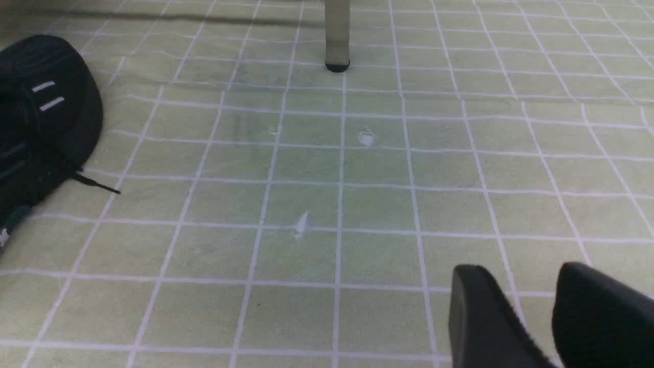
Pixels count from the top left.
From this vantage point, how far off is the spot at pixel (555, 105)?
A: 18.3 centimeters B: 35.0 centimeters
B
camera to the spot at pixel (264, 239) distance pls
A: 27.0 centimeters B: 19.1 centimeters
A
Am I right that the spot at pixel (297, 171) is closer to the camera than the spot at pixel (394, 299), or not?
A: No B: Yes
A
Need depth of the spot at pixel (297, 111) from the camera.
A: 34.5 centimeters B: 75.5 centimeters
A
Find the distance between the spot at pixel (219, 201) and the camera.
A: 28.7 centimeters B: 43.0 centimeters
A
